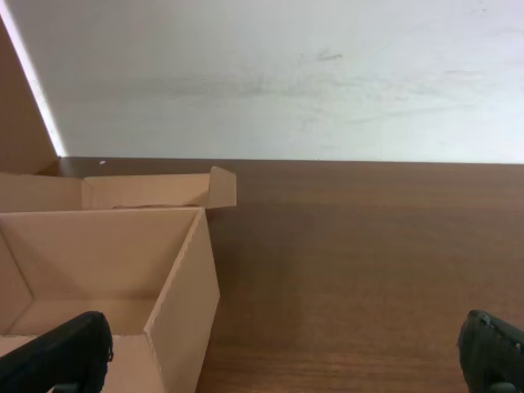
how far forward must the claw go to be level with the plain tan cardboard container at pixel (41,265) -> around 0.200 m
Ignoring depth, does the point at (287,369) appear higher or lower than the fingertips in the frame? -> lower
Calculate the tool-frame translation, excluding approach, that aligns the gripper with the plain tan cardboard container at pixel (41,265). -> left 0.230 m; down 0.129 m
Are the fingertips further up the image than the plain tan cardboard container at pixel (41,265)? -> no
